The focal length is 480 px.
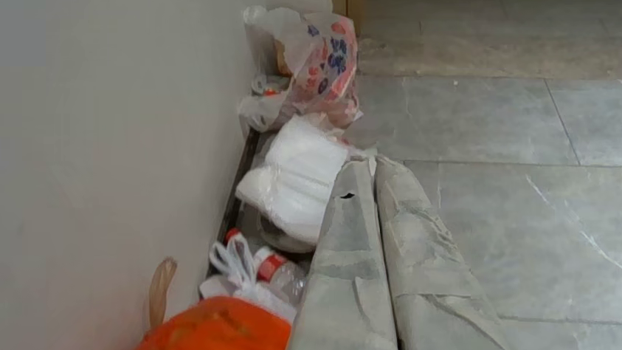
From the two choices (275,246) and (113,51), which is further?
(275,246)

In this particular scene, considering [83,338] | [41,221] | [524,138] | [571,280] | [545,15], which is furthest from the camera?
[545,15]

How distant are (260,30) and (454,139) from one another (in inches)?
21.10

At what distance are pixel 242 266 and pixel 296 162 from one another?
224 mm

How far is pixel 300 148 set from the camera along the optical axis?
0.968 meters

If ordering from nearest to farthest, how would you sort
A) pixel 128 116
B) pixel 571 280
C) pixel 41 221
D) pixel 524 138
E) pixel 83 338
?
pixel 41 221 < pixel 83 338 < pixel 128 116 < pixel 571 280 < pixel 524 138

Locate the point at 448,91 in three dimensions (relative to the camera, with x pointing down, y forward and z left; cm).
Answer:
(-22.9, 133.5, -38.2)

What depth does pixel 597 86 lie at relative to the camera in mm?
1313

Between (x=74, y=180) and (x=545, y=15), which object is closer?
(x=74, y=180)

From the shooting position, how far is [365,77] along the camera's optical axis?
1408 millimetres

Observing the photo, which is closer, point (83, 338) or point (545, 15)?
point (83, 338)

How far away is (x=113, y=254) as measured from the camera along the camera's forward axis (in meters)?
0.554

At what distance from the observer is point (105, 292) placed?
537 mm

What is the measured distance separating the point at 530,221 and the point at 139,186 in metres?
0.767

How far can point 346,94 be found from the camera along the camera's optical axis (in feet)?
3.905

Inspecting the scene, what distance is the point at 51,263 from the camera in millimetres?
447

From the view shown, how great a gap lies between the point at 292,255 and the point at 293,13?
0.590 m

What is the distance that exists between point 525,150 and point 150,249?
2.931ft

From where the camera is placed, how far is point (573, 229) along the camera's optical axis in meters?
0.956

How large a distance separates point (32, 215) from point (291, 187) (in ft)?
1.759

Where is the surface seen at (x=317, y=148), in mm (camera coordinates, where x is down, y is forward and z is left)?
(-51, 973, -14)

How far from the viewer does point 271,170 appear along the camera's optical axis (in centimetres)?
92.9

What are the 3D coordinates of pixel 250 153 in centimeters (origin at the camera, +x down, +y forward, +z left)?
(-5.1, 117.6, 14.5)
